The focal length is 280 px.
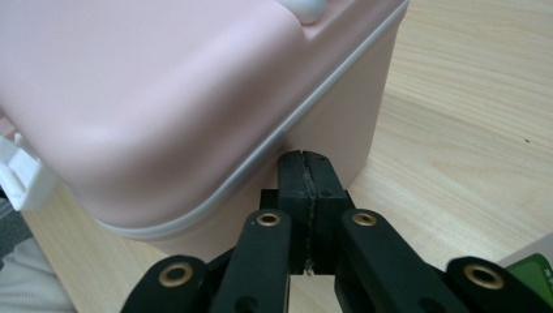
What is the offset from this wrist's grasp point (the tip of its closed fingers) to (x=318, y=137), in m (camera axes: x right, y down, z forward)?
(0.010, -0.015, 0.010)

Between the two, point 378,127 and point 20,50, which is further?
point 378,127

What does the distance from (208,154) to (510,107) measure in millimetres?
272

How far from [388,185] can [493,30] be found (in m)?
0.224

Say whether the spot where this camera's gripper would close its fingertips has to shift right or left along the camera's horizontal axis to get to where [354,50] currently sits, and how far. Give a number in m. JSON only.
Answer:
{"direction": "right", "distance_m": 0.019}

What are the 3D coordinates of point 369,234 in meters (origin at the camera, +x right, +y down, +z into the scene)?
(0.021, 0.018, 0.064)

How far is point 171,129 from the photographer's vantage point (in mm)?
76

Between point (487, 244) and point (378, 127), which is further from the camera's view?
point (378, 127)

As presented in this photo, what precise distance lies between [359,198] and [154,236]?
0.537 feet

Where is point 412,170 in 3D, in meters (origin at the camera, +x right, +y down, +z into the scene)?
(0.105, 0.011, 0.216)

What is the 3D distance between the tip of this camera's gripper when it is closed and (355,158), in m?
0.096

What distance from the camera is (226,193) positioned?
0.263ft

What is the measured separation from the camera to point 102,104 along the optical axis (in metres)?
0.066

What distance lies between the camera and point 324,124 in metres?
0.117

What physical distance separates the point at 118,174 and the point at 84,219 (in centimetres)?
20.4

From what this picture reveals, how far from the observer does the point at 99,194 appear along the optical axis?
0.260 ft

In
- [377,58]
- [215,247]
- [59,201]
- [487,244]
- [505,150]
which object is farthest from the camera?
[59,201]

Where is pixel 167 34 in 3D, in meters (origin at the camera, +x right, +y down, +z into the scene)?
(-0.029, -0.033, 0.077)

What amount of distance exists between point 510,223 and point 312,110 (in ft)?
0.580

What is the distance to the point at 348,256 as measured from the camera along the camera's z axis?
65mm

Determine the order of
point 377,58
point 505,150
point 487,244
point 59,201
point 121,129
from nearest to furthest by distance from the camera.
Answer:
point 121,129 < point 377,58 < point 487,244 < point 505,150 < point 59,201

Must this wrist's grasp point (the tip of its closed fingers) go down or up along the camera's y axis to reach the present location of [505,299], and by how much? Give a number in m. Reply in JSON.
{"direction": "down", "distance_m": 0.018}

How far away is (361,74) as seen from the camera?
12.4 centimetres

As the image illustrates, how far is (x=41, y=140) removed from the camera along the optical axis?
2.65 inches

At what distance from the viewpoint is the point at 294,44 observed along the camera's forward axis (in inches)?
3.10

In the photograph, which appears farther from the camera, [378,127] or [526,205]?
[378,127]

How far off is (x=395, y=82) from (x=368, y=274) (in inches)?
10.00
